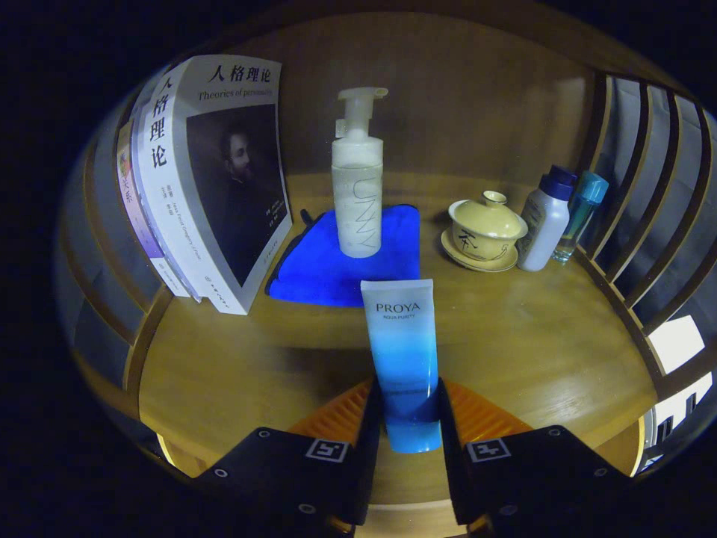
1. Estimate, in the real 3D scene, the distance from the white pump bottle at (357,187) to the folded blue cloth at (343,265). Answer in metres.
They're about 0.079 metres apart.
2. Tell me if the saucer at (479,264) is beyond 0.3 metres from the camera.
no
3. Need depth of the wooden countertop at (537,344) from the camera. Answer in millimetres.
About 155 millimetres.
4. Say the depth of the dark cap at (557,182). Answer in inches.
That's 6.1 inches.
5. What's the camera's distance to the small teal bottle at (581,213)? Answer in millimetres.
The small teal bottle at (581,213) sits about 188 millimetres away.
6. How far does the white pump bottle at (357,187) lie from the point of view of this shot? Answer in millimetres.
It's roughly 180 millimetres from the lens.
